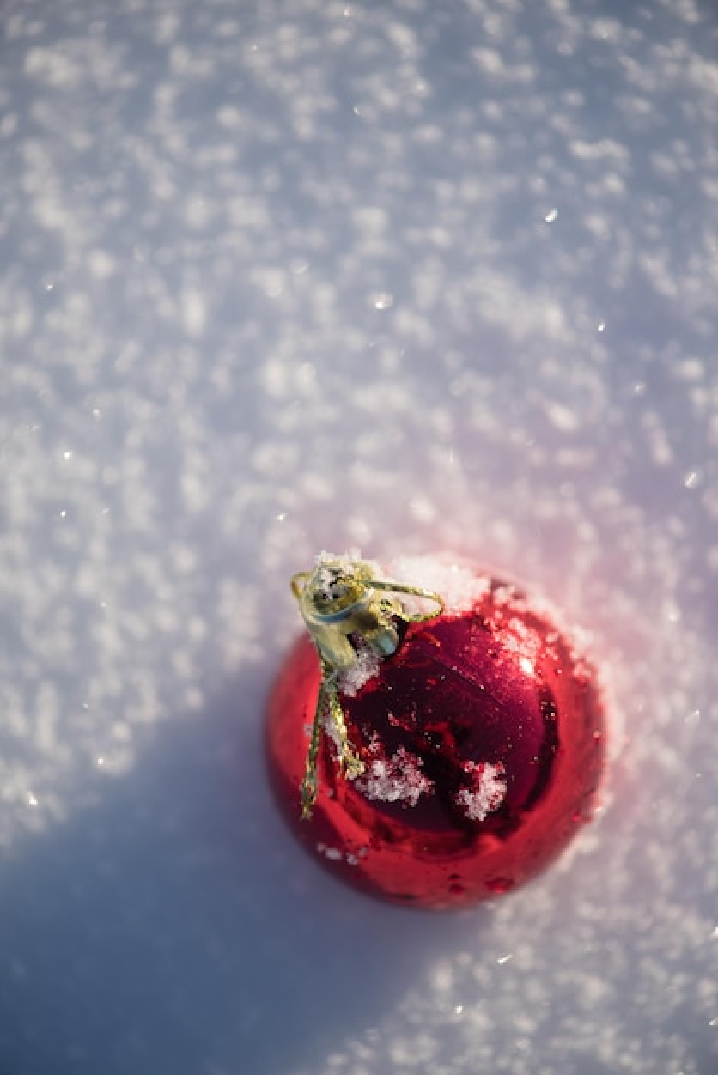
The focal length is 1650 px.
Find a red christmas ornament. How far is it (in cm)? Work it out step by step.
Location: (430, 732)
Edge pixels: (320, 557), (526, 880)
Apparent span = √((526 - 320)² + (880 - 557)²) = 383 px
Actual span ≈ 6.6 cm
Distance = focal length · actual span / apparent span = 1650 · 6.6 / 383 = 28.4 cm
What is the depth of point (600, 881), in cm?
30.9
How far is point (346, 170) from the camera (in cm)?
32.1
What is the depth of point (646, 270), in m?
0.317
